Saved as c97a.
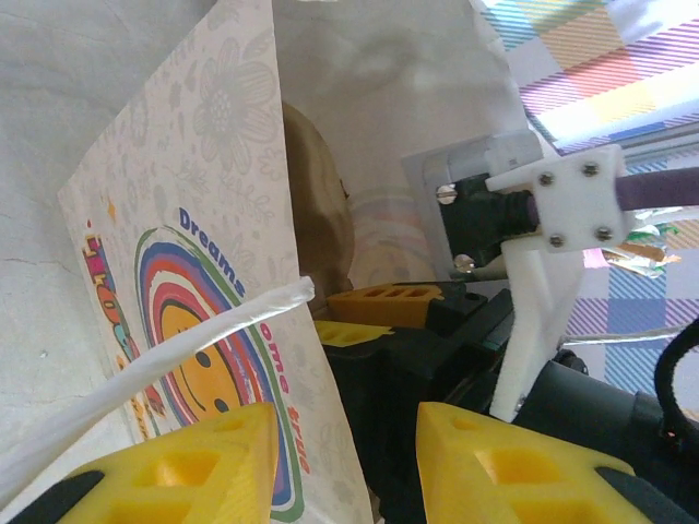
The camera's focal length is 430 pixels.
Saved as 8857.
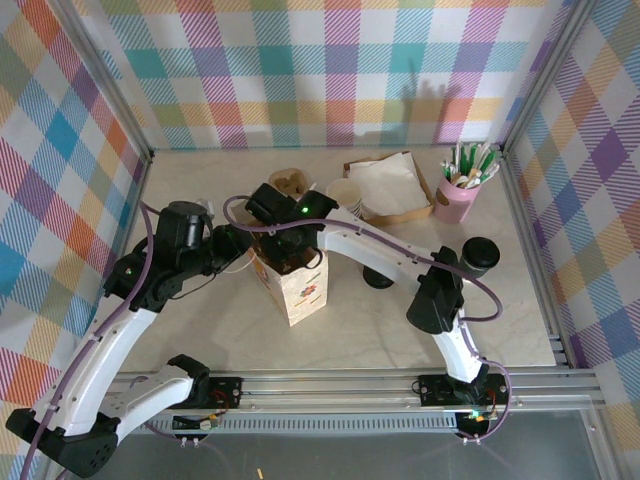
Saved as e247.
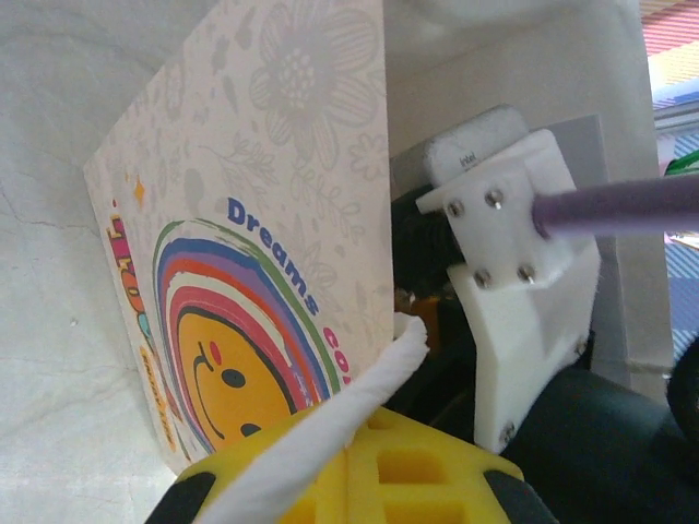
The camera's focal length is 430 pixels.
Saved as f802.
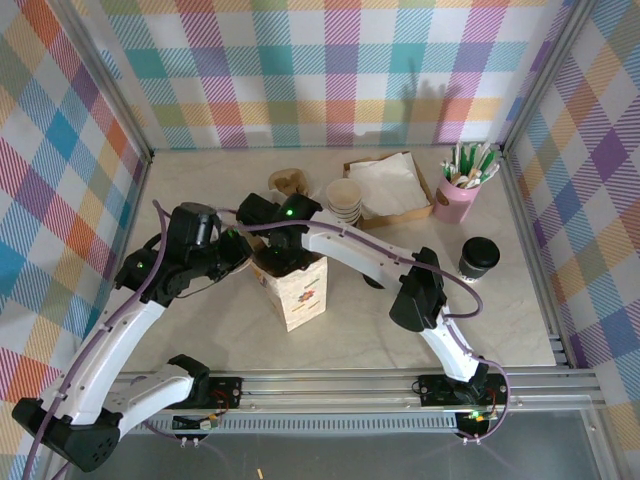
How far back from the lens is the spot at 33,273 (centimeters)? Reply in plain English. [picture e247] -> Measured from the camera, the spot at 33,273 is 25.5 centimetres away.
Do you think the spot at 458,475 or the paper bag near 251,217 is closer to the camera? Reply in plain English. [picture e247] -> When the spot at 458,475 and the paper bag near 251,217 are compared by distance to the camera, the closer is the spot at 458,475.
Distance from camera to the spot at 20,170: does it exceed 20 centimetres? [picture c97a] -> Yes
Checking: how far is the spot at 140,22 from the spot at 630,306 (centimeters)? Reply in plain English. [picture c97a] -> Taking depth into account, the spot at 140,22 and the spot at 630,306 are 83.8 centimetres apart.
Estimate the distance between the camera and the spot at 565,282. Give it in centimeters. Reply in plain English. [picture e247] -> Along the camera's viewing axis, the spot at 565,282 is 10.8 centimetres out.
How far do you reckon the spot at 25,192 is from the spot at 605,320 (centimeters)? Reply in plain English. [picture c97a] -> The straight-line distance between the spot at 25,192 and the spot at 605,320 is 86.6 centimetres.
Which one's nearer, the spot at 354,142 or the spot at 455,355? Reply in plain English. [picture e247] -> The nearer to the camera, of the spot at 354,142 and the spot at 455,355, is the spot at 354,142.
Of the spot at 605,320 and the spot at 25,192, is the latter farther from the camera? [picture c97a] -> No
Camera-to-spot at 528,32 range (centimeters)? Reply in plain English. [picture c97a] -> The camera is separated from the spot at 528,32 by 63.0 centimetres.
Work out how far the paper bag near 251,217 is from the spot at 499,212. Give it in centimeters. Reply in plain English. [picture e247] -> From the paper bag near 251,217 to the spot at 499,212 it is 6.8 centimetres.
